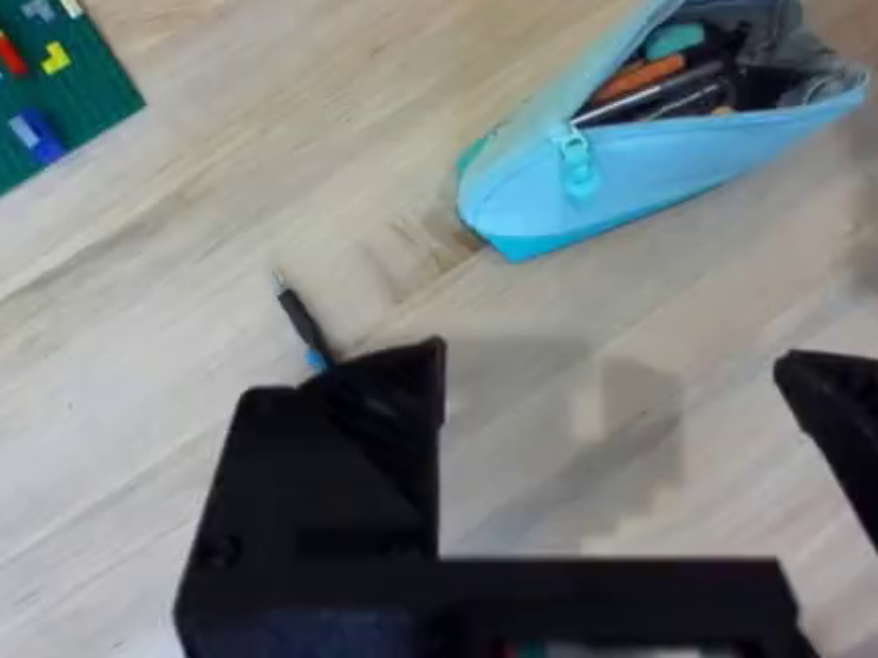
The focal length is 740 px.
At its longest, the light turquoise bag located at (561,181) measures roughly 0.229 m.
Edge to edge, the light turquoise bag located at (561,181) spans 0.101 m.
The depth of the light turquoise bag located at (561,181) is 0.397 m.
